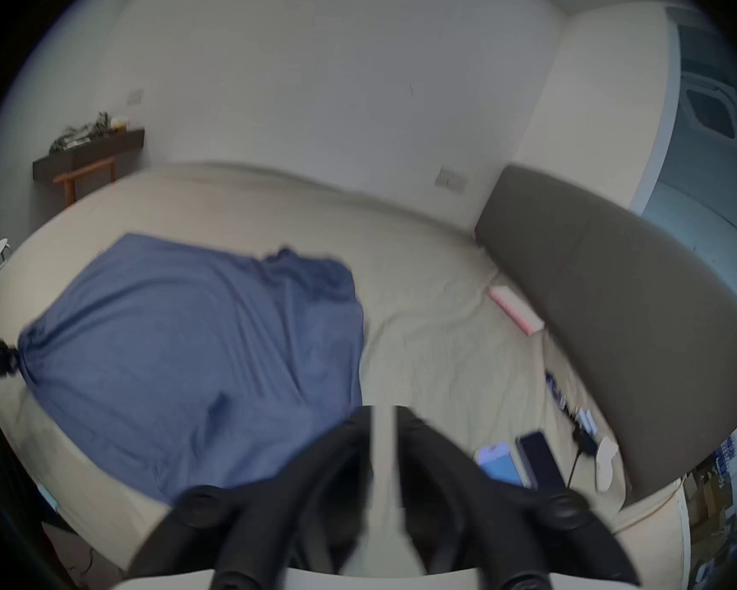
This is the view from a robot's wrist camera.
point (446, 379) depth estimate	0.404 m
distance camera to point (561, 206)	0.696 m
point (569, 239) distance from lens	0.644 m
point (307, 241) camera range	0.669 m
far object point (260, 429) vs point (359, 134)	point (359, 134)
point (261, 138) range from camera	1.078 m
